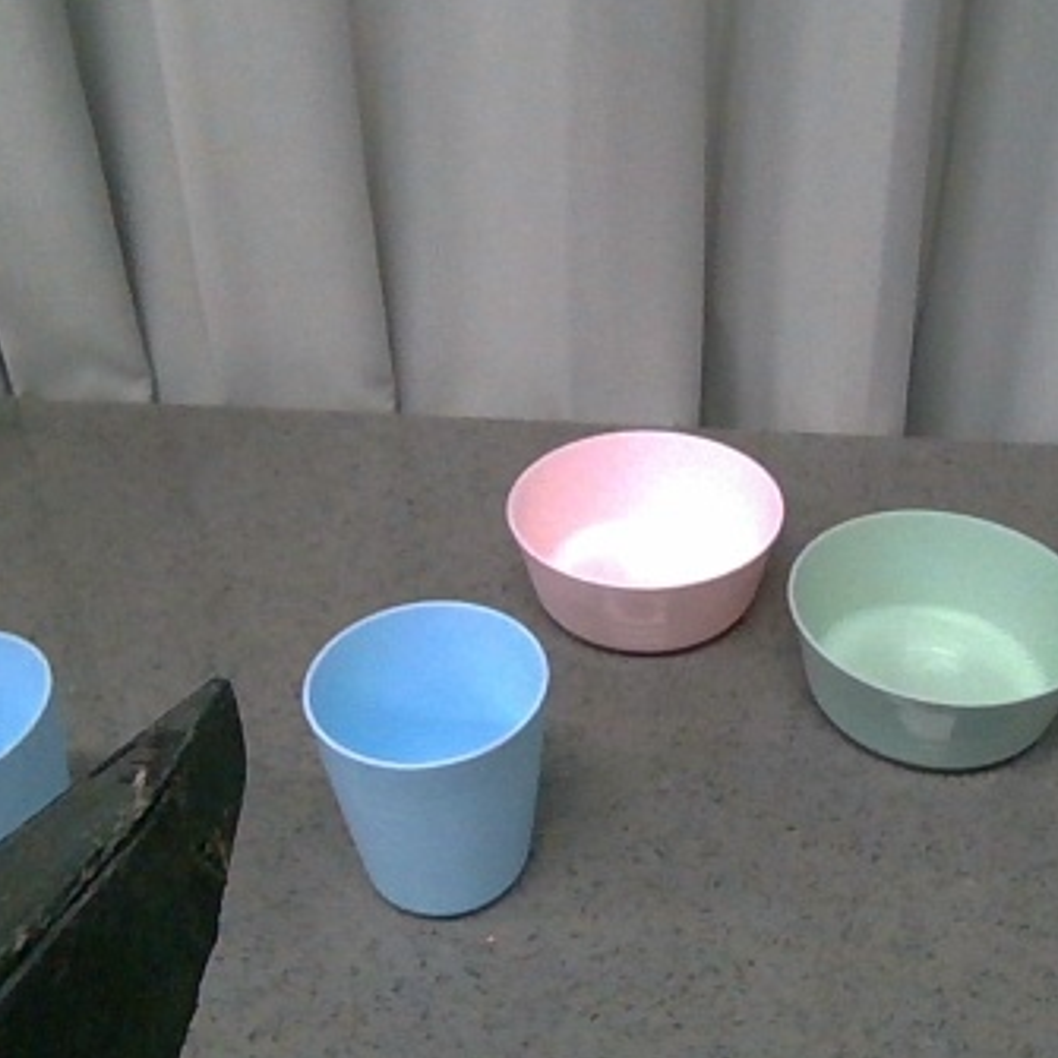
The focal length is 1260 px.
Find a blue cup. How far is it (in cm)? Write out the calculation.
Position in the image: (421, 693)
Edges: (426, 601), (426, 914)
Size in pixels = 914 - 601 = 313 px
Physical size ~ 10.2 cm
Depth = focal length * physical size / size in pixels = 1260 * 10.2 / 313 = 41.1 cm
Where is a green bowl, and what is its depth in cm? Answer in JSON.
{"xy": [949, 630], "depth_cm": 53.6}
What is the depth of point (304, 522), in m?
0.62
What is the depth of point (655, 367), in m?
0.69
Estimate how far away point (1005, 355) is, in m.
0.70
